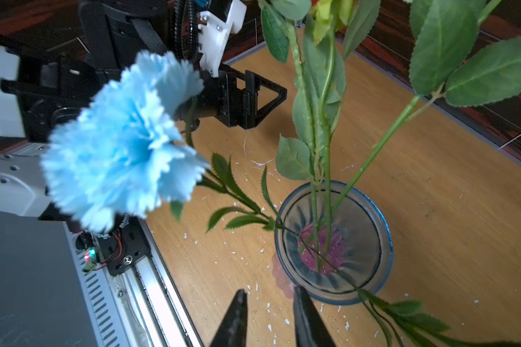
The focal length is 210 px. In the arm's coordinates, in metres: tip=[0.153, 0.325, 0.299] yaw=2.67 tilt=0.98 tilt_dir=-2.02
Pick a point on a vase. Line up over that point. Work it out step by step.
Vase: pixel (374, 247)
Going straight down, the gripper lands at: (270, 305)
Error right in the picture ≈ 0.095 m
Error up in the picture ≈ 0.042 m
Picture right, in the arm's axes = (cos(yaw), sin(yaw)) = (cos(2.67), sin(2.67)) = (-0.891, 0.454)
Picture up, in the arm's axes = (-sin(yaw), cos(yaw)) = (-0.454, -0.891)
Move = error right * picture right + error up * picture up = 0.095 * (-0.891, 0.454) + 0.042 * (-0.454, -0.891) = (-0.104, 0.006) m
New position = tip + move = (0.153, 0.325) + (-0.104, 0.006) = (0.049, 0.331) m
Length of the move = sqrt((-0.104)^2 + 0.006^2) = 0.104 m
Lined up to begin with (within 0.02 m)? 0.104 >= 0.02, so no
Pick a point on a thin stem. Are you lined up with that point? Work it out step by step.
Thin stem: pixel (485, 11)
Going straight down, the gripper lands at: (270, 305)
Error right in the picture ≈ 0.131 m
Error up in the picture ≈ 0.142 m
Picture right, in the arm's axes = (cos(yaw), sin(yaw)) = (cos(2.67), sin(2.67)) = (-0.891, 0.454)
Picture up, in the arm's axes = (-sin(yaw), cos(yaw)) = (-0.454, -0.891)
Move = error right * picture right + error up * picture up = 0.131 * (-0.891, 0.454) + 0.142 * (-0.454, -0.891) = (-0.181, -0.067) m
New position = tip + move = (0.153, 0.325) + (-0.181, -0.067) = (-0.028, 0.258) m
Length of the move = sqrt((-0.181)^2 + (-0.067)^2) = 0.193 m
Lined up (within 0.02 m)? 0.193 >= 0.02, so no
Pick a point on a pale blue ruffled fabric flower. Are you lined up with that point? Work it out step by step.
Pale blue ruffled fabric flower: pixel (123, 141)
Going straight down, the gripper lands at: (270, 305)
Error right in the picture ≈ -0.045 m
Error up in the picture ≈ 0.039 m
Picture right, in the arm's axes = (cos(yaw), sin(yaw)) = (cos(2.67), sin(2.67)) = (-0.891, 0.454)
Picture up, in the arm's axes = (-sin(yaw), cos(yaw)) = (-0.454, -0.891)
Move = error right * picture right + error up * picture up = -0.045 * (-0.891, 0.454) + 0.039 * (-0.454, -0.891) = (0.022, -0.055) m
New position = tip + move = (0.153, 0.325) + (0.022, -0.055) = (0.175, 0.270) m
Length of the move = sqrt(0.022^2 + (-0.055)^2) = 0.059 m
Lined up (within 0.02 m)? 0.059 >= 0.02, so no
